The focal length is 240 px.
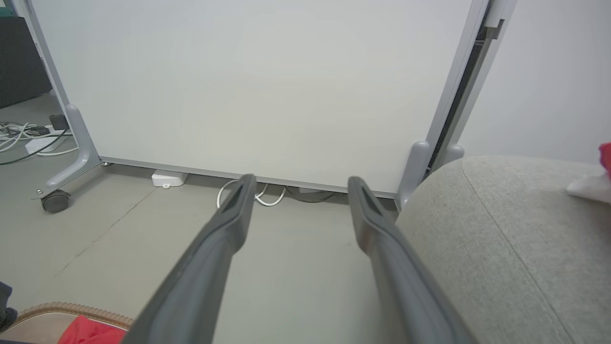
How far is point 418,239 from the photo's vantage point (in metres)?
0.277

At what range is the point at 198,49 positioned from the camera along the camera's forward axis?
51.3 centimetres

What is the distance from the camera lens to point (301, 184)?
67.2 cm

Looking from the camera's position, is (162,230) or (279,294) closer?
(279,294)

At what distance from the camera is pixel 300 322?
0.430 meters

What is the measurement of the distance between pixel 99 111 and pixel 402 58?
79.5 cm

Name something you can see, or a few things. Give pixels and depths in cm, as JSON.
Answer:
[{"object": "white wheeled panel", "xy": [257, 86], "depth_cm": 53.9}, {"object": "grey seat", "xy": [500, 239], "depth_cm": 18.5}]

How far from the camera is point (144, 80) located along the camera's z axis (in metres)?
0.569

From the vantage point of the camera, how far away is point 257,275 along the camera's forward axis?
0.504 metres

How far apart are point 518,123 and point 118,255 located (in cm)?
95.0

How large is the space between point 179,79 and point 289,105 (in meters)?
0.272

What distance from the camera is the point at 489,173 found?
0.254 metres

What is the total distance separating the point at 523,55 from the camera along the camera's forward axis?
1.408 ft

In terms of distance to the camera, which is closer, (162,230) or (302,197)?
(162,230)

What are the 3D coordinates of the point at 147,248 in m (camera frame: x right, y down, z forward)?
(-0.367, 0.183, 0.543)

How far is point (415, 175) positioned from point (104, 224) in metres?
0.820

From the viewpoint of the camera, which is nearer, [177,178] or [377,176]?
[377,176]

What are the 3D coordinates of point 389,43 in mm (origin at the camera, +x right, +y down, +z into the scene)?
(173, -253, 458)
